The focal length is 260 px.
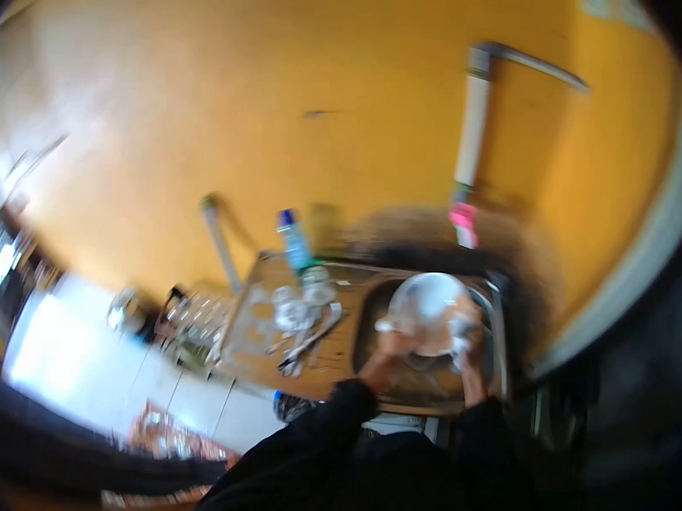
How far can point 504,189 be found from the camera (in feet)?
1.521

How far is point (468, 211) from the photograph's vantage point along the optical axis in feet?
1.441

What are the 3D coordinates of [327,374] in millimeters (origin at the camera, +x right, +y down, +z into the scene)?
(-28, 258, 530)

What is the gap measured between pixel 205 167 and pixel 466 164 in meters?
0.625

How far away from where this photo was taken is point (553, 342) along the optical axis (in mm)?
380

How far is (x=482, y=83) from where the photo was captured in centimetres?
32.3

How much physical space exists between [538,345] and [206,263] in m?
1.247

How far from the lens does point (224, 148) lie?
55.5 cm

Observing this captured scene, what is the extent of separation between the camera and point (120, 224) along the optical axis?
0.963 meters

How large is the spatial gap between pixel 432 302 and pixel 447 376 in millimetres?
275

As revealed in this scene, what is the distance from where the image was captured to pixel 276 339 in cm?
61.7

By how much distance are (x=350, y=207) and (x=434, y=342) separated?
0.347 m

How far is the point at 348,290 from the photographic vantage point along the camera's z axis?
2.308 feet

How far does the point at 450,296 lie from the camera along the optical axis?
0.462m

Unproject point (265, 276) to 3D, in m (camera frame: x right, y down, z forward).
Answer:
(-0.221, 0.061, 0.748)

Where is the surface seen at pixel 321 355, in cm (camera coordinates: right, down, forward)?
(-4.4, 22.9, 57.1)

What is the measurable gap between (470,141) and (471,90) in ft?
0.325
